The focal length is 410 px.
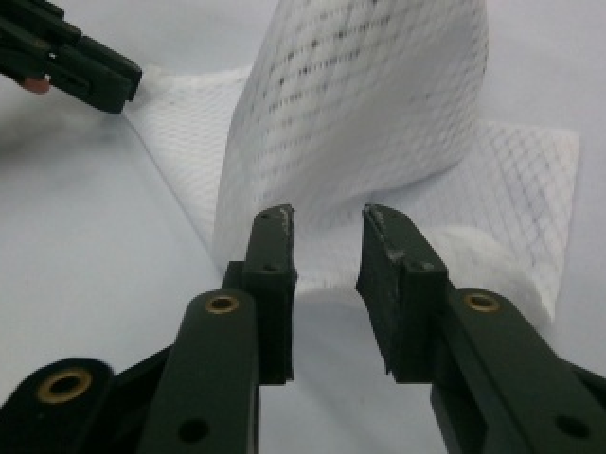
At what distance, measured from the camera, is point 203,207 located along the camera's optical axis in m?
0.230

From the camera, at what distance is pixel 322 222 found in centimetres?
17.4

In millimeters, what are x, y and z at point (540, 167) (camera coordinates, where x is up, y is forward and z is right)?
(28, 190, 111)

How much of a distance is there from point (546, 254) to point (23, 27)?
30.8 cm

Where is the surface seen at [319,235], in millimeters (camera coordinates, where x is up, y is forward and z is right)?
(-4, 174, 7)

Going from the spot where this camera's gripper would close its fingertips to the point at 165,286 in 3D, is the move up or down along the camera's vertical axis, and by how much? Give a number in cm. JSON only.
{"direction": "down", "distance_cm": 2.4}

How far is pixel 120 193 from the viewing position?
252 millimetres

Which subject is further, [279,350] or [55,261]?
[55,261]

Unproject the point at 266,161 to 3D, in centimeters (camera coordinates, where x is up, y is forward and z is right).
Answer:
(2.3, 14.4, -1.3)

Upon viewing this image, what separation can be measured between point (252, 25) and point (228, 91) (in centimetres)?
7.2

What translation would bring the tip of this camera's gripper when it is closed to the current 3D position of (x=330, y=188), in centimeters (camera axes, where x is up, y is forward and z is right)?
(2.2, 5.5, 0.2)

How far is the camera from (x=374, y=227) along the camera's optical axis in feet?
0.308

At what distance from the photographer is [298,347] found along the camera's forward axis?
0.176 m

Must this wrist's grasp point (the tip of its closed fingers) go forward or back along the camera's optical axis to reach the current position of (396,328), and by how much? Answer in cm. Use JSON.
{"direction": "back", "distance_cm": 3.5}

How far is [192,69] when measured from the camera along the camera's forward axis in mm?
300

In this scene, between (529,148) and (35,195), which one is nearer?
(529,148)

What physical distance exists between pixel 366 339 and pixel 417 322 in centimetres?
9.8

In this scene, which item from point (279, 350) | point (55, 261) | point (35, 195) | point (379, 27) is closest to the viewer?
point (279, 350)

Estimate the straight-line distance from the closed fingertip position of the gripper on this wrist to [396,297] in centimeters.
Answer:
3.7

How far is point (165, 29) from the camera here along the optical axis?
1.116 feet

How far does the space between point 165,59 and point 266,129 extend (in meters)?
0.222

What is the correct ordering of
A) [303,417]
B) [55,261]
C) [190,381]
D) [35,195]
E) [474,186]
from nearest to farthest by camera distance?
1. [190,381]
2. [303,417]
3. [474,186]
4. [55,261]
5. [35,195]

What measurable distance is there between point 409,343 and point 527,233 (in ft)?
0.416

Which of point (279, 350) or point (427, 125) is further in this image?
point (427, 125)

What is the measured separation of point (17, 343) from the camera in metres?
0.215

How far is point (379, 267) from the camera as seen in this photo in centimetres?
8.7

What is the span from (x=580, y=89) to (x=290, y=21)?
0.166 m
